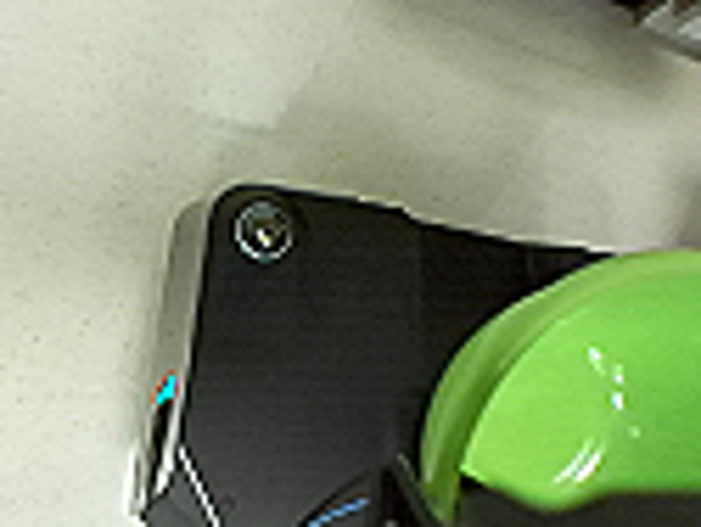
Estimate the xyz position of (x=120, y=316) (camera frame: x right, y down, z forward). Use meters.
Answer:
(-0.316, 0.073, 0.683)

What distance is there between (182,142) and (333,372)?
0.472 meters

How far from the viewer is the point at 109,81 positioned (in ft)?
2.419

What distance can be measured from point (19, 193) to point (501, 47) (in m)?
0.906

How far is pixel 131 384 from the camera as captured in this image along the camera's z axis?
67.3 centimetres

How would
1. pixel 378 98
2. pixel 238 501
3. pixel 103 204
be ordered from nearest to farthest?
pixel 238 501 → pixel 103 204 → pixel 378 98

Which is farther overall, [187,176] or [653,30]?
[653,30]

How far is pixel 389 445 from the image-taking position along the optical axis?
46.4cm

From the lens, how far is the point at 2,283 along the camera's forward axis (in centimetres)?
64.4

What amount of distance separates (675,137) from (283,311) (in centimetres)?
112.7

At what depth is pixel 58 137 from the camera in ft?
2.295

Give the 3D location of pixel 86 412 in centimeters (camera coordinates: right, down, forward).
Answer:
(-34.6, 19.5, 65.0)

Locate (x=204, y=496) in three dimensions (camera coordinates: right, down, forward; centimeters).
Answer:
(-11.6, 18.5, 39.9)

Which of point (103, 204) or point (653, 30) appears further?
point (653, 30)

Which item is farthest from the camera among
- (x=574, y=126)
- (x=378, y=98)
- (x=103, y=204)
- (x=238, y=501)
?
(x=574, y=126)

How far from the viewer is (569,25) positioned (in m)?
1.123

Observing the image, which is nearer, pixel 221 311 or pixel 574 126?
pixel 221 311

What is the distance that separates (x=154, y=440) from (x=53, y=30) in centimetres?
62.6

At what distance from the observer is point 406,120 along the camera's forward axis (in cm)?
92.5

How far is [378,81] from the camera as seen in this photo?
3.003ft

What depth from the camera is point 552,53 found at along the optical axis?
3.577 feet

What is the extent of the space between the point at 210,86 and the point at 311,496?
62.9cm

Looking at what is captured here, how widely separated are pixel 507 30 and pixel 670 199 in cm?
51.4
